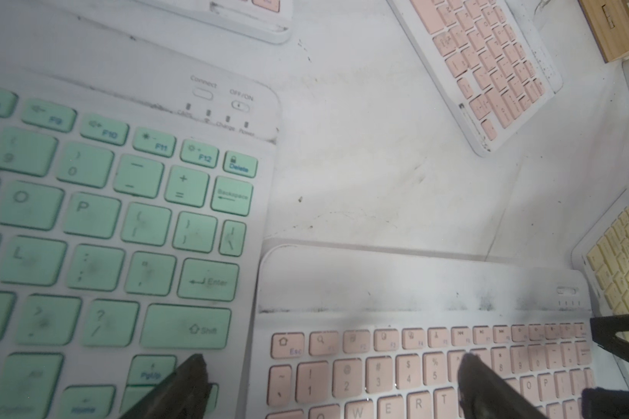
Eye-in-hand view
Along the tool's pointing axis, how far past the tip is the yellow keypad seen at (621,261)?
[A] 1.7 cm
[B] 6.5 cm
[C] 3.3 cm
[D] 13.0 cm
Answer: D
To center the gripper's aim on the mint green keypad seen at (49,313), which vertical direction in the camera picture?
[A] down
[B] up
Answer: B
How far must the arm move sideways so the gripper is aligned with the mint green keypad seen at (49,313)?
[A] left by 9.3 cm
[B] right by 9.3 cm
Answer: A
The yellow keypad seen at (621,261): left or right of the hand?
[A] right
[B] left
Answer: A
Camera distance of the mint green keypad seen at (49,313)?
[A] 4.6 cm
[B] 15.5 cm
[C] 2.5 cm
[D] 8.4 cm
Answer: D
